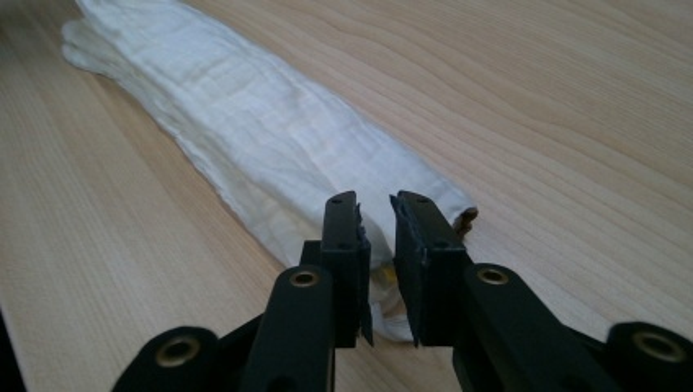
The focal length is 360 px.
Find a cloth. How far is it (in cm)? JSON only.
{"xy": [245, 131], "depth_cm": 16.7}
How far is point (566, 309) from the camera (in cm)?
13.0
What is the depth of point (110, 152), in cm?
19.4
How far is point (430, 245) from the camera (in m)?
0.07
